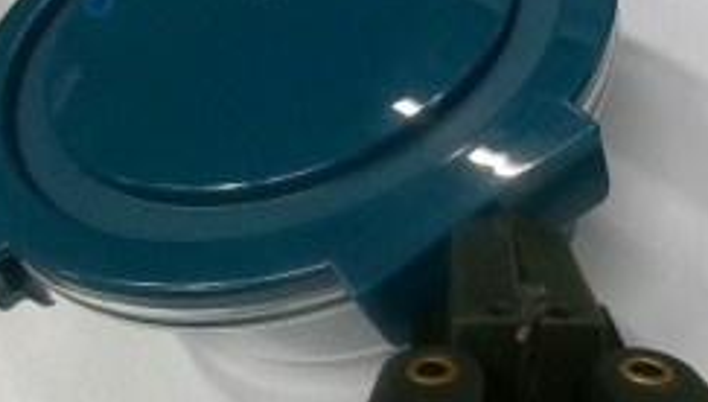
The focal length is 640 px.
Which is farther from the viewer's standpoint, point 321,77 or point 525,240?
point 321,77

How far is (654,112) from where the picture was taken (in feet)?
0.60

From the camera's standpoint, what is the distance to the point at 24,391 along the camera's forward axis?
188 millimetres

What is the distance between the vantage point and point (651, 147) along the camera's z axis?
0.18 meters

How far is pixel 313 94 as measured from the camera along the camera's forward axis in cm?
11.5

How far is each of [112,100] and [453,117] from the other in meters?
0.07

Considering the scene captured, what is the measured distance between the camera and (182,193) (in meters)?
0.11

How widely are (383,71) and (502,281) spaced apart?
0.05m

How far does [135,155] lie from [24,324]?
0.11 m

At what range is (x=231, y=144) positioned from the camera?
0.11m

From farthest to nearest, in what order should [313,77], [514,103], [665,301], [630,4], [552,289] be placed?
[630,4]
[665,301]
[313,77]
[514,103]
[552,289]

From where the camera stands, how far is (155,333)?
187 millimetres

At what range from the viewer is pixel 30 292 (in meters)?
0.12

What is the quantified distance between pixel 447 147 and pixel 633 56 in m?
0.13

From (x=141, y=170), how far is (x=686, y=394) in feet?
0.31

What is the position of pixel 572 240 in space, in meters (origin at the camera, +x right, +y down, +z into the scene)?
(0.060, 0.011, 0.166)

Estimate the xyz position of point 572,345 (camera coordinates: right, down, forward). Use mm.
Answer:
(25, 17, 70)

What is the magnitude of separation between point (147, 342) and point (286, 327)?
0.09 m

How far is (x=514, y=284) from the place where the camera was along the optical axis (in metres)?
0.08

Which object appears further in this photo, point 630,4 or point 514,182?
point 630,4

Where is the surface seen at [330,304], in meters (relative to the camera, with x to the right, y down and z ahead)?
(-0.003, 0.016, 0.096)

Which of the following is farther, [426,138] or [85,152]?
[85,152]

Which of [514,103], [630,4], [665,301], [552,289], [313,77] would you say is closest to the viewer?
[552,289]
